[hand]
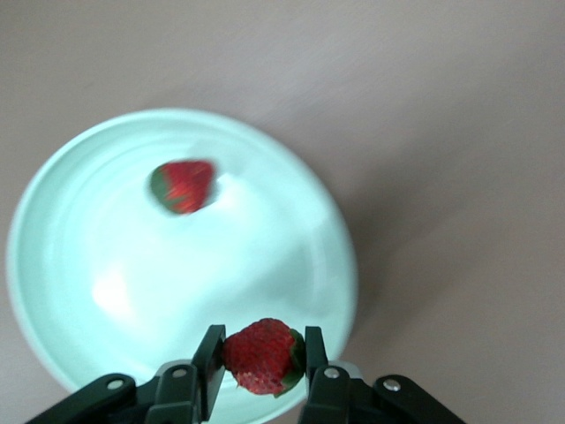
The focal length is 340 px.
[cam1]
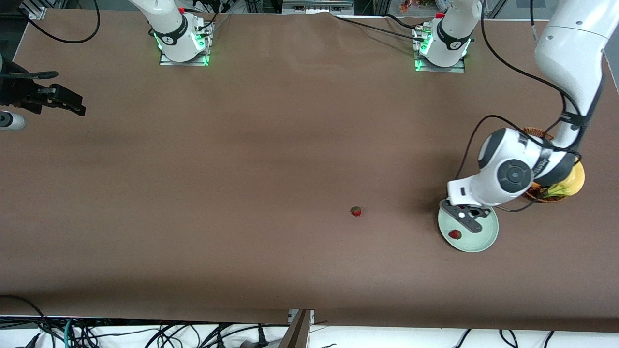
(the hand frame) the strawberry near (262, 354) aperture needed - 3.3 cm.
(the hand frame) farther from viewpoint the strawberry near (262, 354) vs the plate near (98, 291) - The plate.
